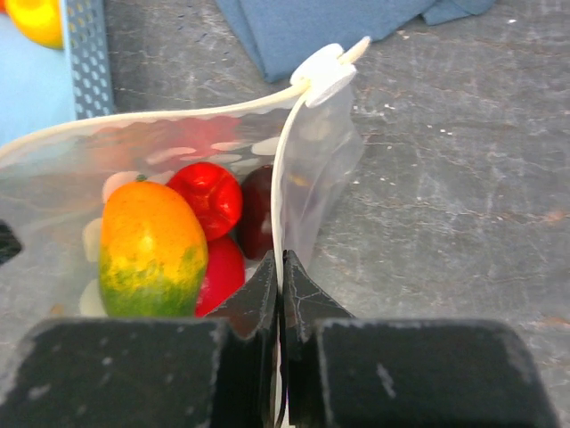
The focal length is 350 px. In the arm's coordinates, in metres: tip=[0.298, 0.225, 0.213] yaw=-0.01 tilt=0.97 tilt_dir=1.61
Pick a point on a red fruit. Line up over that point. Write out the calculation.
Red fruit: pixel (208, 187)
Spot straight below the gripper: (297, 248)
Offset right in the picture ≈ -0.052 m
Offset up in the picture ≈ 0.040 m
Picture right, in the arm's axes = (cos(yaw), sin(yaw)) = (cos(-0.01), sin(-0.01)) = (1.000, -0.010)
Picture up, in the arm's axes = (-sin(yaw), cos(yaw)) = (0.010, 1.000)
Move = offset right * picture right + offset up * picture up = -0.052 * (1.000, -0.010) + 0.040 * (0.010, 1.000) = (-0.052, 0.041) m
Goal = tip + move = (0.298, 0.225) + (-0.052, 0.041) = (0.246, 0.266) m
Length of the move = sqrt((-0.052)^2 + 0.041^2) = 0.066 m
Lined up before the move (within 0.02 m)? 0.066 >= 0.02, so no
